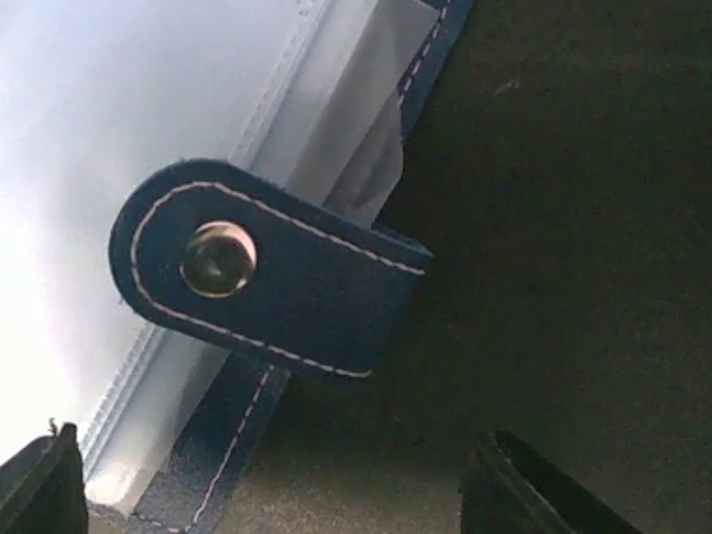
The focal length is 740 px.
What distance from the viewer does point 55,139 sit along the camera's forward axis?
0.334 ft

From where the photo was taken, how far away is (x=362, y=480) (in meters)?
0.124

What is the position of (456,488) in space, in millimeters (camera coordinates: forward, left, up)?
(125, -16, -36)

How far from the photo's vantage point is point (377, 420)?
0.123m

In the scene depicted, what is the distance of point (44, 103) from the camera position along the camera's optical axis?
0.101 metres

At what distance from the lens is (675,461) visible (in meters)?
0.125

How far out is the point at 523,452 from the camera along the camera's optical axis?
87mm

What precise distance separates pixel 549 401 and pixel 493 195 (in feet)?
0.112

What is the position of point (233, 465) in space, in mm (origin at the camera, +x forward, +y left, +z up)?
(123, 21, -33)

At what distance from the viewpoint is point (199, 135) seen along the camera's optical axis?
0.103 metres

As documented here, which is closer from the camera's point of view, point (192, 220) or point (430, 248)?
point (192, 220)

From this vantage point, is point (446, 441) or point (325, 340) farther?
point (446, 441)

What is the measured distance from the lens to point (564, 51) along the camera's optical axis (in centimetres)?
11.5

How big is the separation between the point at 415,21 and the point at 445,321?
0.047 metres

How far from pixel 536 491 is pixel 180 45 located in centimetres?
7.2

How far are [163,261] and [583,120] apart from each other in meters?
0.068

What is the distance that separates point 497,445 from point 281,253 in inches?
1.33

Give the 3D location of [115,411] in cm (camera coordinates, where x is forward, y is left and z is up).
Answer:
(11.1, 3.7, -2.2)

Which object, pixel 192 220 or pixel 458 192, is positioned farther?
pixel 458 192

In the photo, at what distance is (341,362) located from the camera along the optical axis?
0.100 m
